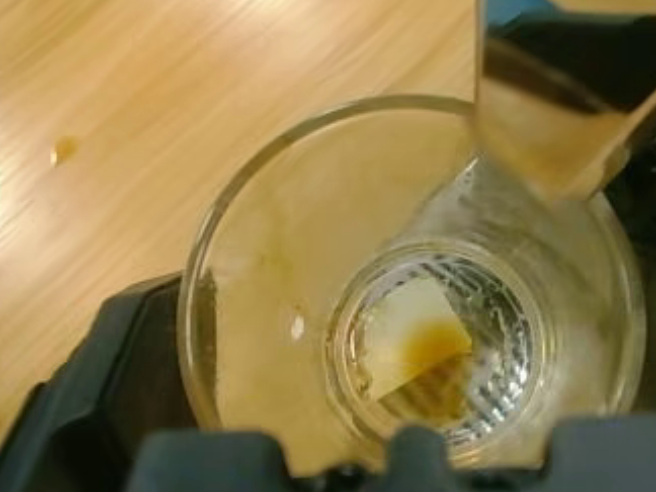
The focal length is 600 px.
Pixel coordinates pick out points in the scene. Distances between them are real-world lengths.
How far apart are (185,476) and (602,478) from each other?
0.123 ft

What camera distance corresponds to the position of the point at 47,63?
0.893 feet

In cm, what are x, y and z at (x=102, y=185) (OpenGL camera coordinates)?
(-8.6, 2.3, -24.8)

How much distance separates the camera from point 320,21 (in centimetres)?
25.1

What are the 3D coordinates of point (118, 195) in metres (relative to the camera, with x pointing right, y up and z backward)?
(-0.079, 0.019, -0.246)

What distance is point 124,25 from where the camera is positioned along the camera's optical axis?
270mm

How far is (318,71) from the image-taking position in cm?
24.4

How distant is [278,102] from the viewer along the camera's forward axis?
24.4cm

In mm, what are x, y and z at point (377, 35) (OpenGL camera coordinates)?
(20, 82, -244)

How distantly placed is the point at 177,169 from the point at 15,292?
0.076m

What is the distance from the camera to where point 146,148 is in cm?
25.0

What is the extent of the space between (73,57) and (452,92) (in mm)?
157

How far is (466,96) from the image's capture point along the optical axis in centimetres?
22.9

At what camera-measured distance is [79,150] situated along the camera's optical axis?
255 mm

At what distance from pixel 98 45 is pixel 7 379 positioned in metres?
0.138

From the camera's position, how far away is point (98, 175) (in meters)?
0.250
